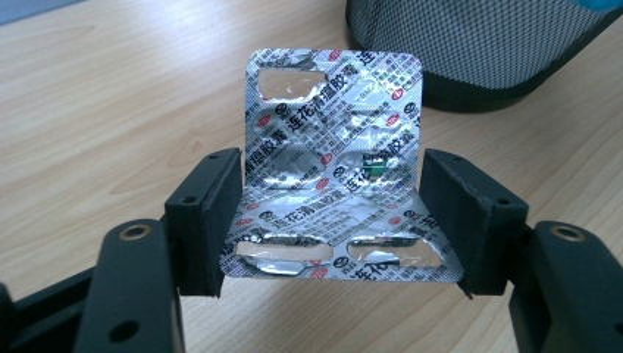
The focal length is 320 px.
From this vantage point, how far off is the bent foil pill sheet located at (334, 161)? A rough figure will do. Say it as you would aloud. thirteen centimetres
So how far away from us is the surface at (260, 233) in this picture? A rough figure will do. Say it as you would aloud. ten centimetres
Quick one: depth of the surface at (229, 222)? A rough figure will do. Say it as you would aloud. ten centimetres
Please report the distance between the lens and the surface at (221, 306). A rough figure will do. Say it as you would aloud. eighteen centimetres
please estimate depth for the surface at (222, 130)
A rough figure will do. Say it as you would aloud. twenty-four centimetres
What distance separates the surface at (196, 181) from the camera? A rough figure will do. Say it as you would aloud. nine centimetres
